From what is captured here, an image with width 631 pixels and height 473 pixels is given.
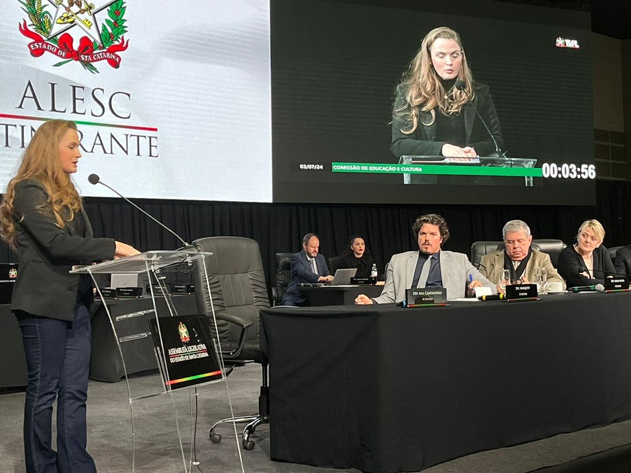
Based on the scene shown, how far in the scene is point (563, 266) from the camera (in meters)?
4.70

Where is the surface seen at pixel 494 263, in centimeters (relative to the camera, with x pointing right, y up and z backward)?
(102, -15, -451)

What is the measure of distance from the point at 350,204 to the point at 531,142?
226 centimetres

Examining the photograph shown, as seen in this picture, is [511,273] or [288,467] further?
[511,273]

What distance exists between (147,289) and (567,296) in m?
3.20

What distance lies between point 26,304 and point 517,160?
6807 mm

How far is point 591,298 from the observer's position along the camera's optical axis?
3.68m

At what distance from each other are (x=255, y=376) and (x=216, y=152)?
6.98ft

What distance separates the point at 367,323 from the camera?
2.98 meters

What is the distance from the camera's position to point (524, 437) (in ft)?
11.2

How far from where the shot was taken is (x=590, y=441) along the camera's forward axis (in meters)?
3.44

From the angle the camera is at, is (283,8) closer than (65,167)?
No

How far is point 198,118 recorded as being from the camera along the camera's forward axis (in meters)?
7.00

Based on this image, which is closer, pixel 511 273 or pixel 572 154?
pixel 511 273

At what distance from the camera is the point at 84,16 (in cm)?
639

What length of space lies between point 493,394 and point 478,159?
5358mm

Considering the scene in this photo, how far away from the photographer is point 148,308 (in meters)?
5.74

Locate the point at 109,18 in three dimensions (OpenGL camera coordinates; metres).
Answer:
(-1.67, 1.77, -6.51)

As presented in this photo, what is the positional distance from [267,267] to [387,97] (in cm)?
218

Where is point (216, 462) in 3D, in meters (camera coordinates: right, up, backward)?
(-0.42, -0.96, -3.40)

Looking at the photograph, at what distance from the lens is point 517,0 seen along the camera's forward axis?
8.88 meters

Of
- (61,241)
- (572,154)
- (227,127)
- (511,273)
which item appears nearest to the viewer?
(61,241)

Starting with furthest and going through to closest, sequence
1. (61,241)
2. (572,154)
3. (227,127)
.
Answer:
(572,154), (227,127), (61,241)
